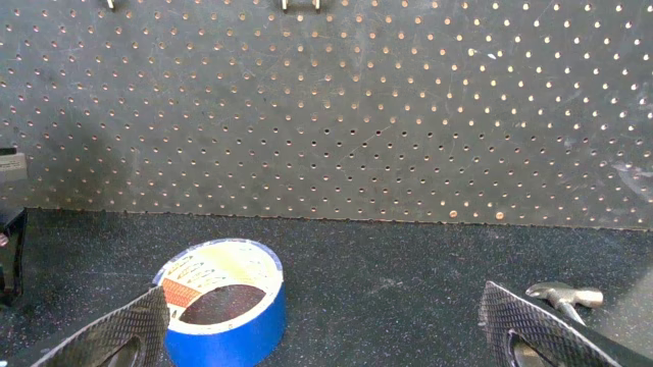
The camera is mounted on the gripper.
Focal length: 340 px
### Would the left arm have the shorter reach to the tape roll seen at (220, 264), if arms stood at the photo's left and right edges?
[A] yes
[B] no
[A]

### Suppose the image is cut in two down the middle and only the left piece is saved. Is the hammer seen at (556, 292) in the saved piece?
[A] no
[B] yes
[A]

### If I nudge the tape roll seen at (220, 264) away from the hammer seen at (556, 292), which way does it travel in the photo, right or left?
[A] left
[B] right
[A]

